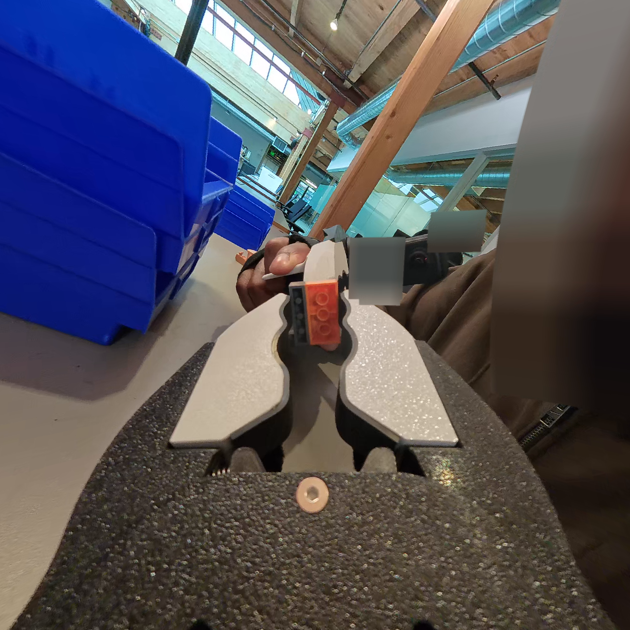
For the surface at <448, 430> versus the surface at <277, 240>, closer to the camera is the surface at <448, 430>.
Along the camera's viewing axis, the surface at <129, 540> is 0.04 meters out.
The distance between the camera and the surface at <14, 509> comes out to 0.11 meters.
